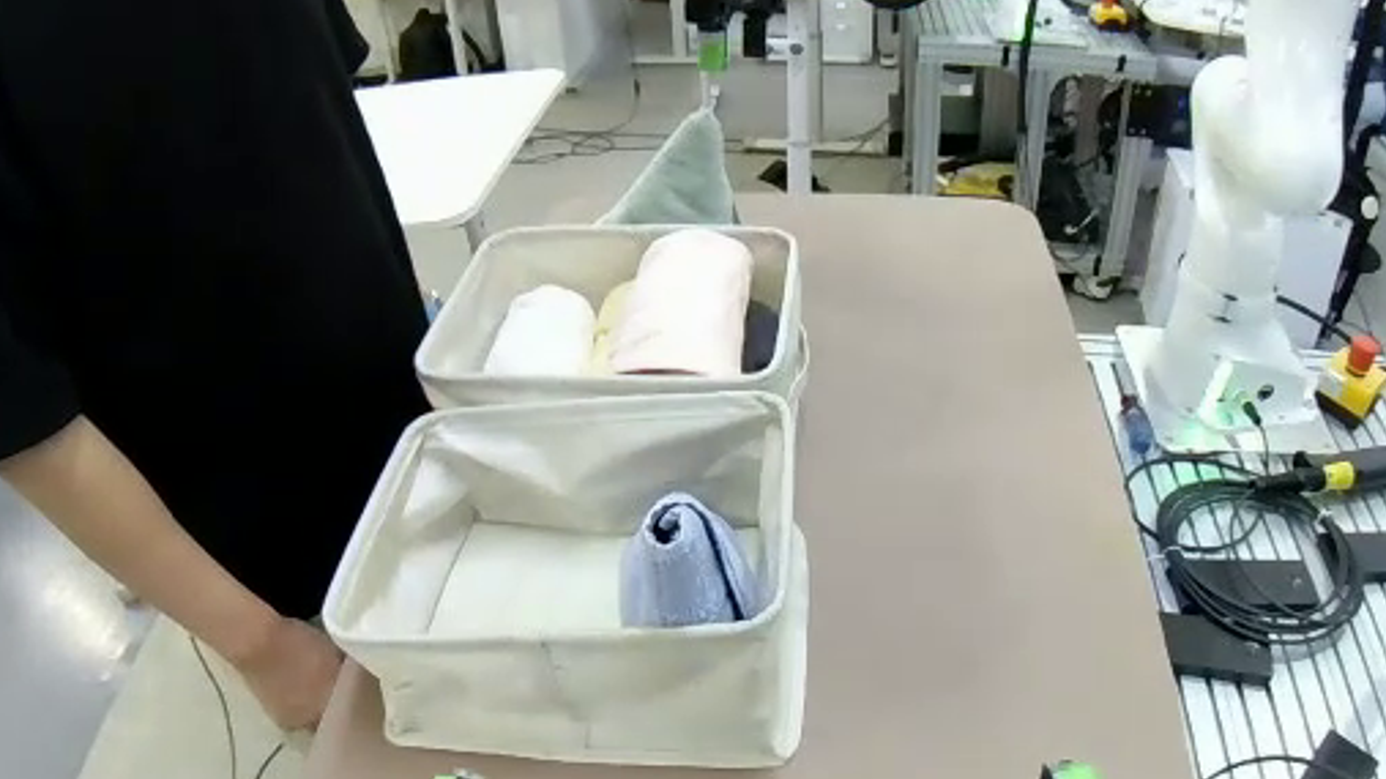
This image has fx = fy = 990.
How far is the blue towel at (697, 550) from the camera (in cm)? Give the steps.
Physical span ≈ 6.6 cm
Edge pixels: (697, 501), (697, 624)
Apparent span = 624 − 501 = 123 px
Distance from the camera = focal length × physical span ÷ apparent span = 990 × 6.6 ÷ 123 = 53.1 cm
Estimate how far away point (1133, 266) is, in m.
2.653
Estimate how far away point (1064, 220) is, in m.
2.590
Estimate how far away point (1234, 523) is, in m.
0.938
